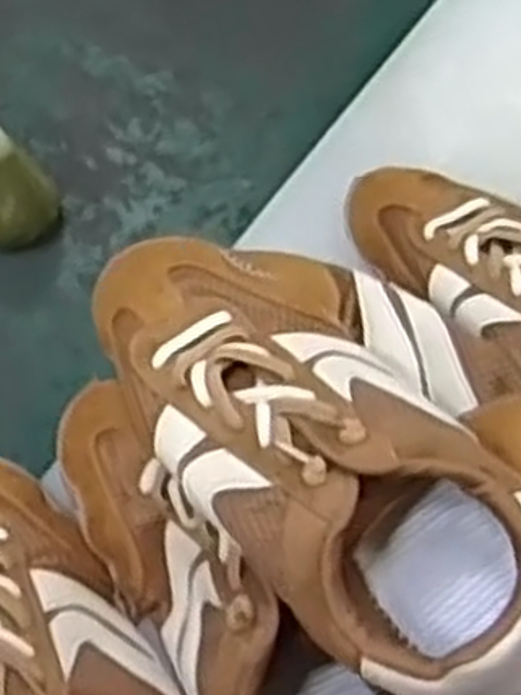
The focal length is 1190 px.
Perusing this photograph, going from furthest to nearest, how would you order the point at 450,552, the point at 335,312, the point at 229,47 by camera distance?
the point at 229,47, the point at 335,312, the point at 450,552

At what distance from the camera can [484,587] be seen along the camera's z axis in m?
0.458

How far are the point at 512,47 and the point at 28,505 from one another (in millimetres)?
393

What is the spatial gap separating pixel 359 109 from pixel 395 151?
3.3 cm

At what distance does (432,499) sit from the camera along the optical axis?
0.471 m

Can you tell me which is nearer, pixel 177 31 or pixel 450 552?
pixel 450 552

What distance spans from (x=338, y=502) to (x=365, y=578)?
6.2cm

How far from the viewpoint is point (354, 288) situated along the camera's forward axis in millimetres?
516

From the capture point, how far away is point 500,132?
2.201 feet

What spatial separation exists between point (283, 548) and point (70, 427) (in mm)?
151

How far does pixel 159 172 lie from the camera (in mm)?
708

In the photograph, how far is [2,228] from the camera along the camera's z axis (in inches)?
26.06

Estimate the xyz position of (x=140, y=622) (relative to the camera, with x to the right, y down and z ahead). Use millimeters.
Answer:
(-52, 120, 529)

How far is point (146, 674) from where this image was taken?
19.28 inches

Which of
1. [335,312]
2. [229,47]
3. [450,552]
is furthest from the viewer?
[229,47]

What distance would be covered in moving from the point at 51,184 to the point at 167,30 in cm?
15.9

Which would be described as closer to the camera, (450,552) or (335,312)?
(450,552)

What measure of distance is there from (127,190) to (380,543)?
1.030 feet

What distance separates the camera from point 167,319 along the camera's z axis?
1.558 ft

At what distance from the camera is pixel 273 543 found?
0.428 m

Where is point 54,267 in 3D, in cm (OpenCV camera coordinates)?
(-11.7, -4.6, 67.5)

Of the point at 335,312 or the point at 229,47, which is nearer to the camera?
the point at 335,312

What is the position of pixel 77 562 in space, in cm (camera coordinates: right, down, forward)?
(-7.9, 9.2, 52.0)
